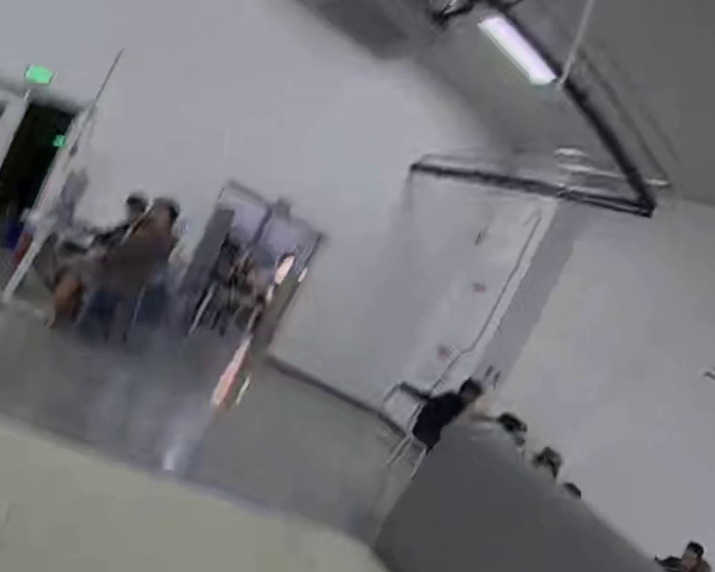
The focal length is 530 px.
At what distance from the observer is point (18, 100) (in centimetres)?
552.5

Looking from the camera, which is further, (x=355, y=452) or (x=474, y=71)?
(x=474, y=71)

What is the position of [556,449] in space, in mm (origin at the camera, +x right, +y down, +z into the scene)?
(2896, 2047, 7041)

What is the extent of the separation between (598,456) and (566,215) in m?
3.762

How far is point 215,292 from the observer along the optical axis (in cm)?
719.7

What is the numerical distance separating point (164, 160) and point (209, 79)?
4.184 ft

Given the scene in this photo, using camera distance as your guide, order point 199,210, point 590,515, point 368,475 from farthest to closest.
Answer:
point 199,210
point 368,475
point 590,515

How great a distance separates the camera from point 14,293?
3.758m

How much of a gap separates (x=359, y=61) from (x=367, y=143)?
4.061 feet

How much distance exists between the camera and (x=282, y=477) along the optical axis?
350.7 centimetres

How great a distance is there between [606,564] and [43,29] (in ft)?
23.920

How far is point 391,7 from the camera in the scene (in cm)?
374.8

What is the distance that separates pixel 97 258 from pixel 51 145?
3112 mm

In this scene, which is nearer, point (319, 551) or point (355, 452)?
point (319, 551)

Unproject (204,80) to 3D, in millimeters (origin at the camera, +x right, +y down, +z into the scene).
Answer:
(-1787, -2807, 6633)

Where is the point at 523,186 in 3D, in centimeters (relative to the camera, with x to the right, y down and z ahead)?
(207.6, -127.8, 648.9)

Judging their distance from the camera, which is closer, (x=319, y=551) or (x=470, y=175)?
(x=319, y=551)

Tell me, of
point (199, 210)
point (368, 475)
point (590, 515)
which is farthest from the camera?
point (199, 210)

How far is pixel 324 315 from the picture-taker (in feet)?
26.468

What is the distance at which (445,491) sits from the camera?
1456 millimetres

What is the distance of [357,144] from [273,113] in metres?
1.329

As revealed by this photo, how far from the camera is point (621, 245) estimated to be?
7.818m

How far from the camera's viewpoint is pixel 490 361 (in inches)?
321.30
